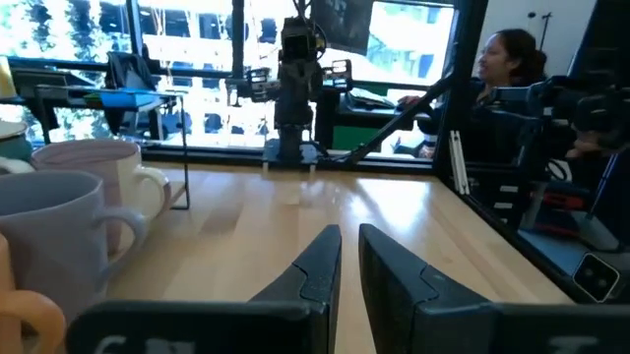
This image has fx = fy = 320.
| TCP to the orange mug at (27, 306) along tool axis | 3.2 centimeters |
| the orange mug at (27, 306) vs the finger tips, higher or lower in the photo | lower |
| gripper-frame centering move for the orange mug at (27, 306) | 15.8 centimeters left, 6.0 centimeters down |
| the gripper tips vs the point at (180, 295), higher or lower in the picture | higher |
